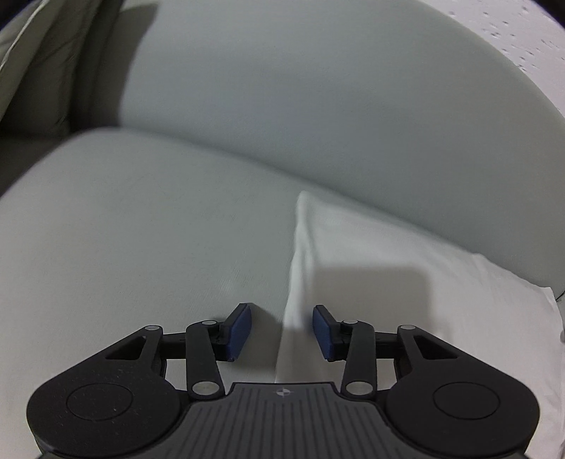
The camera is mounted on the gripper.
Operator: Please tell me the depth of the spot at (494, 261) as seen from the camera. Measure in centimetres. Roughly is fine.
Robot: 29
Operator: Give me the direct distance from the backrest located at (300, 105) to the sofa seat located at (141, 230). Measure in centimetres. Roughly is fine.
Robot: 20
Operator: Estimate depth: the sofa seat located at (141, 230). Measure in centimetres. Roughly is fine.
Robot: 17
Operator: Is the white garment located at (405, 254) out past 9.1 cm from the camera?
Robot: yes
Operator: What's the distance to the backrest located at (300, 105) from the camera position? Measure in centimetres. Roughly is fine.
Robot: 25
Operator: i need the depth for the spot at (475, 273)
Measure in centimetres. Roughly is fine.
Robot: 23
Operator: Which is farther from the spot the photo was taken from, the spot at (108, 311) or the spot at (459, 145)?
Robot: spot at (459, 145)
